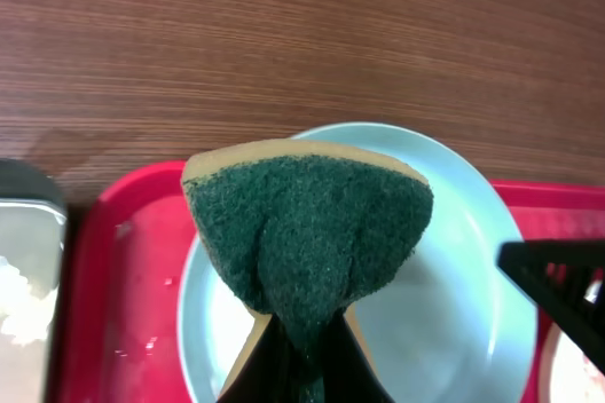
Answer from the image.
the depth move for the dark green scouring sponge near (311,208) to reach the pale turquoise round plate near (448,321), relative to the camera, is farther
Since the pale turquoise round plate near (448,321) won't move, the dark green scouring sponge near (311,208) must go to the right in the image to meet it.
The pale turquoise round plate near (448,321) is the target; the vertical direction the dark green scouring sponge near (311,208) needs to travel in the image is down.
